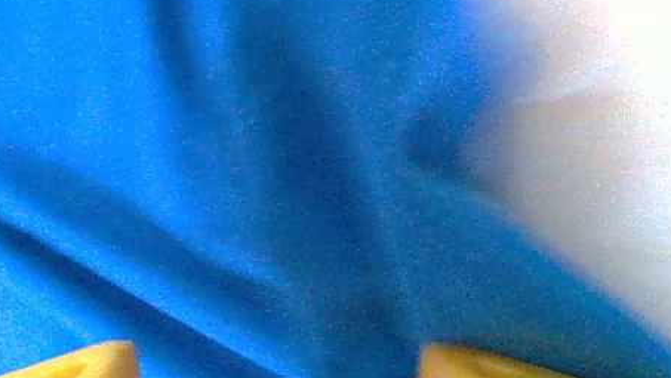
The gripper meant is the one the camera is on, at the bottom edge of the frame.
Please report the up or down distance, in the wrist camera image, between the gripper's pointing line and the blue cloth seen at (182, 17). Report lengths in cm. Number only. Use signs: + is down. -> -4.1
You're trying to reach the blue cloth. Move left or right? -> left
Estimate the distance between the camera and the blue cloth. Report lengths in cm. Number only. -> 13.7
